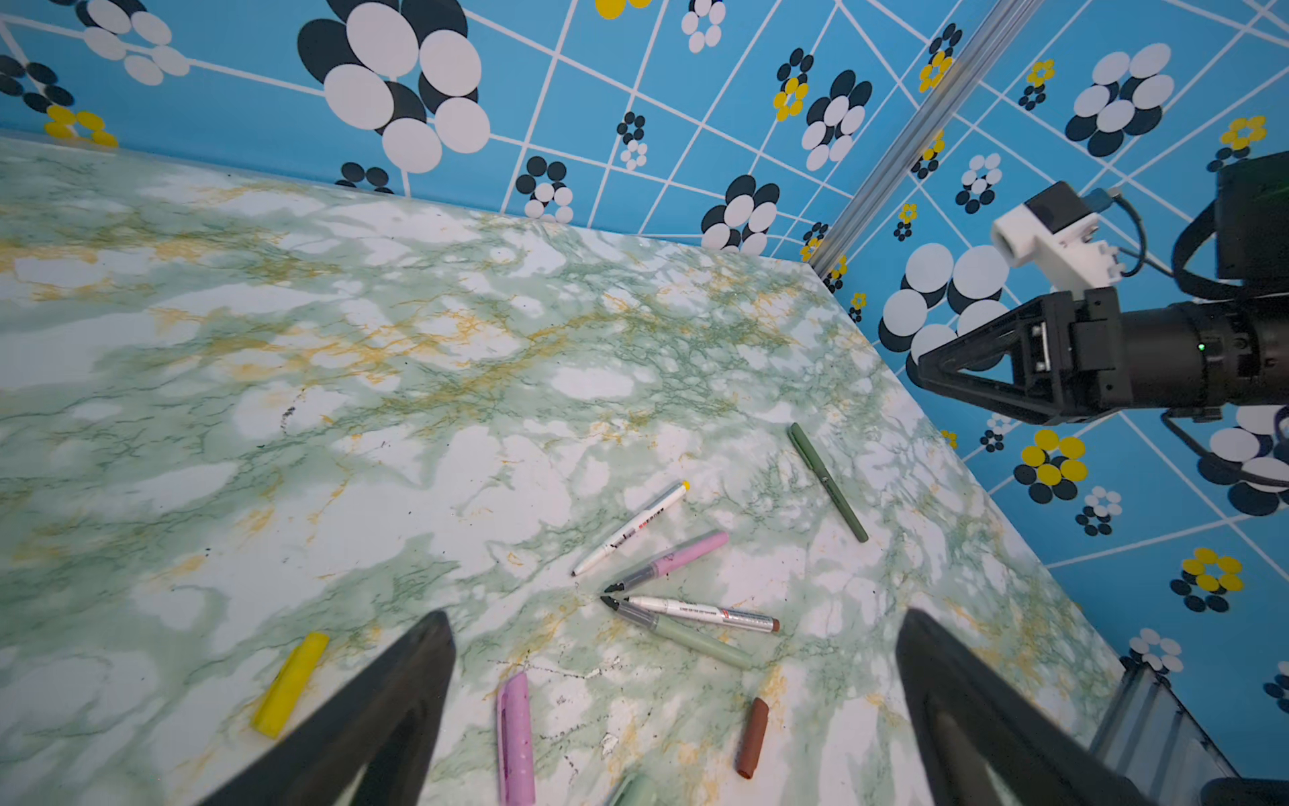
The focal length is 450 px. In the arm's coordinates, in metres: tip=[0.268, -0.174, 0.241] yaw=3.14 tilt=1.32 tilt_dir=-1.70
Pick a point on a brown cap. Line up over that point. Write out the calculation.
Brown cap: pixel (754, 734)
Going straight down, the gripper lands at: (473, 790)
Error right in the image ≈ 0.171 m
Error up in the image ≈ 0.033 m
Image right, in the arm's axes = (cos(yaw), sin(yaw)) = (cos(3.14), sin(3.14)) = (-1.000, 0.002)
Image up, in the arm's axes = (-sin(yaw), cos(yaw)) = (-0.002, -1.000)
Move = error right × image right + error up × image up = 0.171 × (-1.000, 0.002) + 0.033 × (-0.002, -1.000) = (-0.171, -0.033) m
New position = tip + move = (0.268, -0.174) + (-0.171, -0.033) = (0.097, -0.207) m
Distance to move = √((-0.171)² + (-0.033)²) = 0.174 m
Lined up already (within 0.02 m)? 0.174 ≥ 0.02, so no
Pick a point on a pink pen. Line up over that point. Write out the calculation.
Pink pen: pixel (687, 552)
Going straight down, the gripper lands at: (473, 790)
Error right in the image ≈ 0.124 m
Error up in the image ≈ 0.142 m
Image right, in the arm's axes = (cos(yaw), sin(yaw)) = (cos(3.14), sin(3.14)) = (-1.000, 0.002)
Image up, in the arm's axes = (-sin(yaw), cos(yaw)) = (-0.002, -1.000)
Move = error right × image right + error up × image up = 0.124 × (-1.000, 0.002) + 0.142 × (-0.002, -1.000) = (-0.124, -0.142) m
New position = tip + move = (0.268, -0.174) + (-0.124, -0.142) = (0.144, -0.316) m
Distance to move = √((-0.124)² + (-0.142)²) = 0.189 m
Lined up already (within 0.02 m)? 0.189 ≥ 0.02, so no
